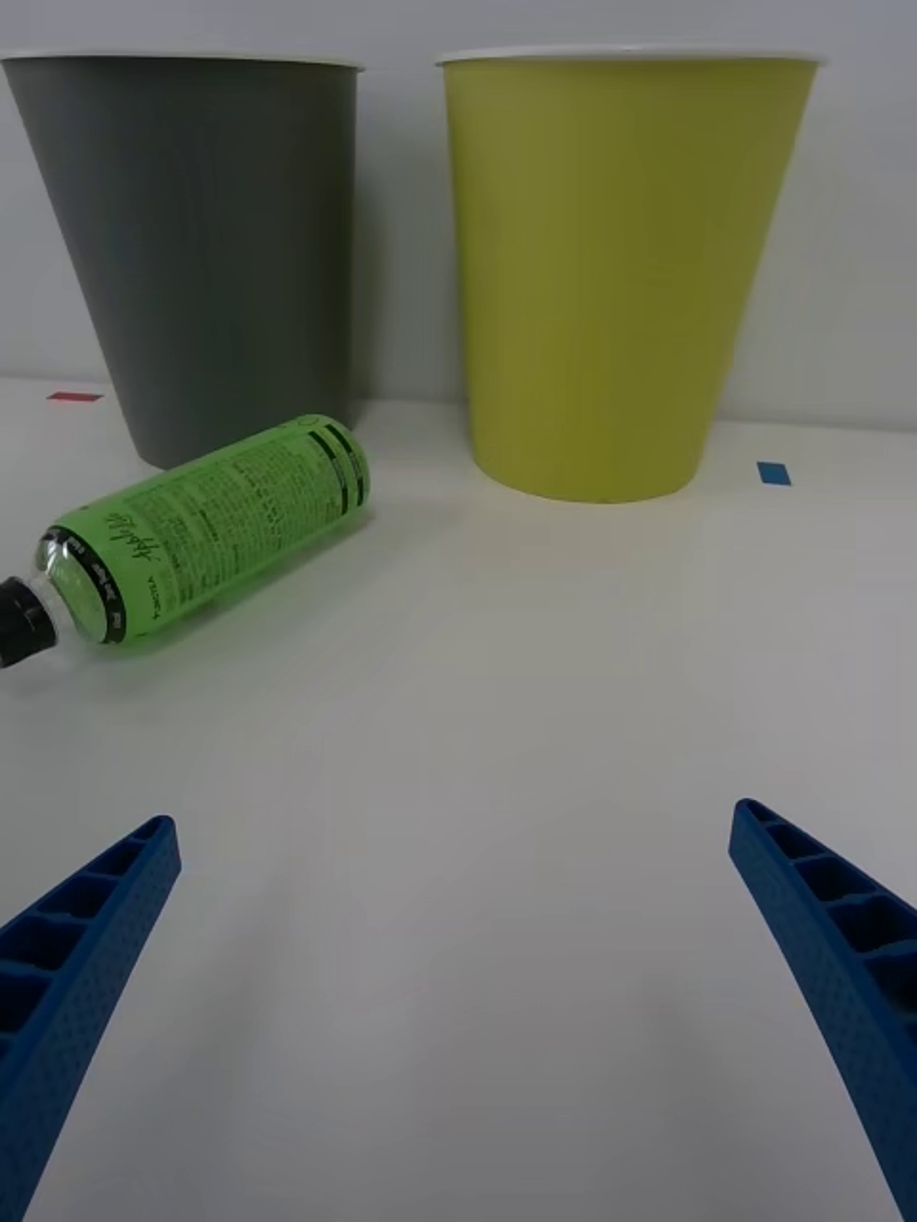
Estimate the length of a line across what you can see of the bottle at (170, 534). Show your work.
Real span ~ 5.9 cm
Opposite edges: (148, 480), (200, 603)
Span in the image = sqrt((200 - 148)**2 + (603 - 480)**2) = 134 px
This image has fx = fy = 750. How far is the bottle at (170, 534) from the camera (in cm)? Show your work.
Depth = focal length * real span / span in the image = 750 * 5.9 / 134 = 33.0 cm
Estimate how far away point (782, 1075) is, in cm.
18.9
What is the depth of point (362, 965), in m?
0.214
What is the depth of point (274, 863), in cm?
24.3
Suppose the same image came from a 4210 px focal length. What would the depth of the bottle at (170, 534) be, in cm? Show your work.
Depth = focal length * real span / span in the image = 4210 * 5.9 / 134 = 185.4 cm
